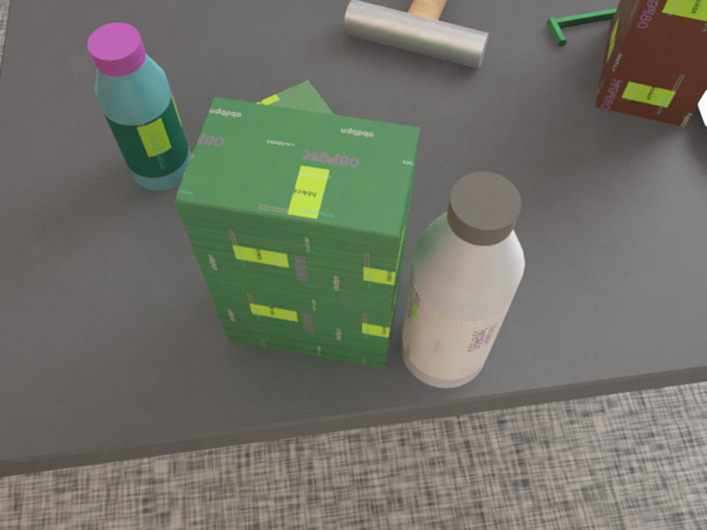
Out of the bottle located at (462, 282) and the spot at (526, 344), which one is the farther away? Return JSON.
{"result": "spot at (526, 344)"}
Out of the box located at (300, 226) and the hex key located at (575, 21), which one is the farther away? Return JSON.
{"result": "hex key"}
Out of the spot at (599, 103) and the spot at (107, 28), which one is the farther away? Return JSON.
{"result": "spot at (599, 103)"}
Out of the spot at (633, 405) and the spot at (296, 102), which one is the farther away? Return JSON.
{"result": "spot at (633, 405)"}
Out of the spot at (202, 145) and the spot at (436, 11), which one is the farther away? Return JSON.
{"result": "spot at (436, 11)"}
Work out how far the hex key located at (575, 21) is from the box located at (300, 226). In inches, please. Return JSON.
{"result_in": 15.0}
How far do you reckon the spot at (599, 103) is from the spot at (633, 405)? In inches, please. Return JSON.
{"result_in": 28.5}
